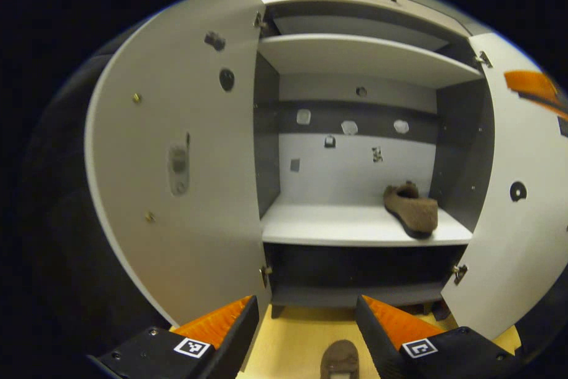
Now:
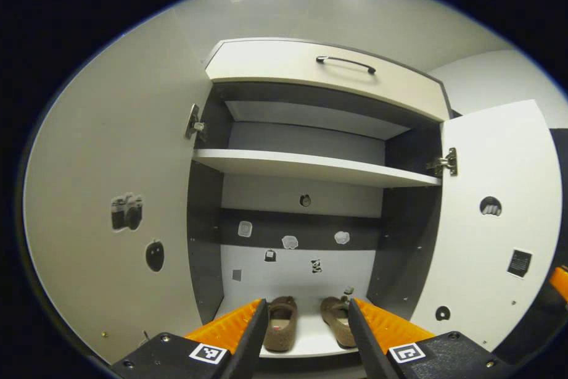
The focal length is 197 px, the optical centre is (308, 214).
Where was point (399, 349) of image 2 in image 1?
on the gripper
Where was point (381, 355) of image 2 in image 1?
on the gripper
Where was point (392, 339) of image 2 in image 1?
on the gripper
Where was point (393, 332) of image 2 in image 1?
on the gripper
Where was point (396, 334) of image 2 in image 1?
on the gripper
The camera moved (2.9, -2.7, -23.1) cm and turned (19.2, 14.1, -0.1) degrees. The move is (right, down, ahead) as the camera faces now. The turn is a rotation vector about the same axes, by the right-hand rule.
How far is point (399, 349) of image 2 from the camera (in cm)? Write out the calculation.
Match in image 1: it moves with the camera, so can't triangulate
Estimated depth ≈ 6.5 cm
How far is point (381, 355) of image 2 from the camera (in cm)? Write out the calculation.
Match in image 1: it moves with the camera, so can't triangulate
Estimated depth ≈ 6.7 cm
